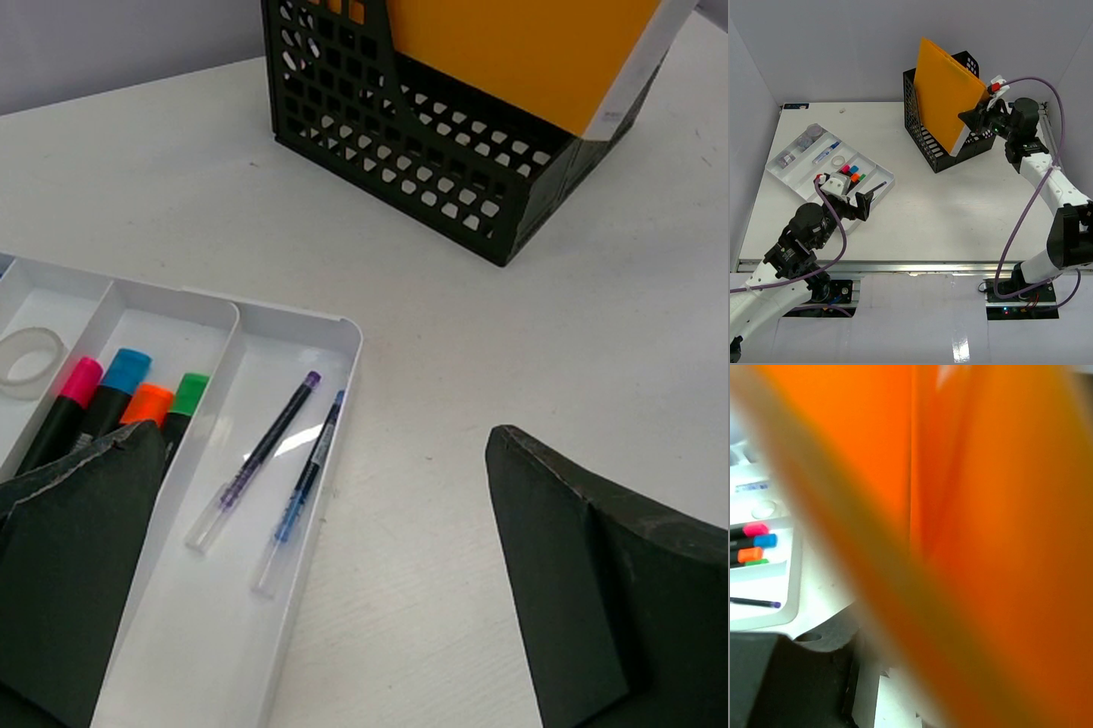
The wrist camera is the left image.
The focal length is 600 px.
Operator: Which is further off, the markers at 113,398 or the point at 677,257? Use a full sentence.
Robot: Between the markers at 113,398 and the point at 677,257, the greater distance from the camera belongs to the point at 677,257.
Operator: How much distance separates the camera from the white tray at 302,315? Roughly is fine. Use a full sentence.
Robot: Along the camera's viewing axis, the white tray at 302,315 is 16 inches out.
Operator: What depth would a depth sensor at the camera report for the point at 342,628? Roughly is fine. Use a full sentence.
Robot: The distance between the camera and the point at 342,628 comes out to 13 inches.
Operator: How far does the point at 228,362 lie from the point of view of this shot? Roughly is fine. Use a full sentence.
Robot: In this image, the depth of the point at 228,362 is roughly 16 inches.
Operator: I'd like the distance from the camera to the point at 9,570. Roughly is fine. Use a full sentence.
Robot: The distance between the lens and the point at 9,570 is 3 inches.
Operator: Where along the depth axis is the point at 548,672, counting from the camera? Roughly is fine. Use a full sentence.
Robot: The point at 548,672 is at a depth of 4 inches.
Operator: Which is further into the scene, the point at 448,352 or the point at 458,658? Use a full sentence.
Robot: Of the pair the point at 448,352 and the point at 458,658, the one farther out is the point at 448,352.
